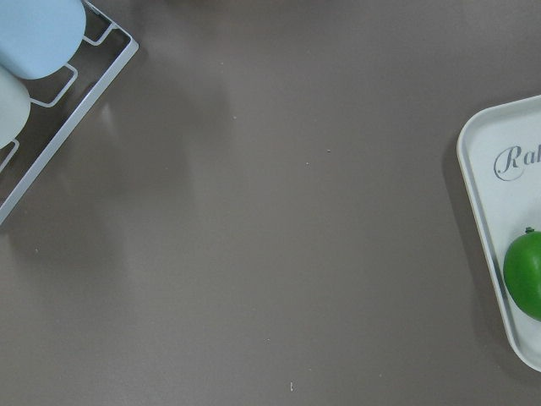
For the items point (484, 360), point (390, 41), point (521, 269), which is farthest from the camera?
point (390, 41)

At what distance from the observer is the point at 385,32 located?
0.354 meters

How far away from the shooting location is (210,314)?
1.151 ft

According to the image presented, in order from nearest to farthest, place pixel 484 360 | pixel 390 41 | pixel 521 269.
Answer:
1. pixel 521 269
2. pixel 484 360
3. pixel 390 41

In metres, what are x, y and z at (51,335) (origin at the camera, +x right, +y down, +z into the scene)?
(-0.203, 0.121, 0.364)

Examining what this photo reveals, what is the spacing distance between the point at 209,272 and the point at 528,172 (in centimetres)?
28.8

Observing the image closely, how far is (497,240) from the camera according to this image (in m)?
0.331

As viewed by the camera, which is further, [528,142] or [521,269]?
[528,142]

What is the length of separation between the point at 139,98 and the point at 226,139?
0.309 feet

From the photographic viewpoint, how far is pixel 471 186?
32.7 centimetres

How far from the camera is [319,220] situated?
0.348m

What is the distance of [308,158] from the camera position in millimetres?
353

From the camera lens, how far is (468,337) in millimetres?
329

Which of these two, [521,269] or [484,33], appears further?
[484,33]

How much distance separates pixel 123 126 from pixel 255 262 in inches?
7.04

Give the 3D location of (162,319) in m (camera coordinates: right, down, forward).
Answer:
(-0.098, 0.103, 0.355)

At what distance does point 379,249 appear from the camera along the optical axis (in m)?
0.341

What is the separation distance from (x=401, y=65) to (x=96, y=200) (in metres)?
0.304

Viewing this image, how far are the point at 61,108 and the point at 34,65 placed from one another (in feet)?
0.319

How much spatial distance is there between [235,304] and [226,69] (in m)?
0.215

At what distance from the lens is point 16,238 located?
1.228ft

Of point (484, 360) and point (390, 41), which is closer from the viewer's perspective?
point (484, 360)

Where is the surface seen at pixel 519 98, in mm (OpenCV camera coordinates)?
(215, -92, 339)
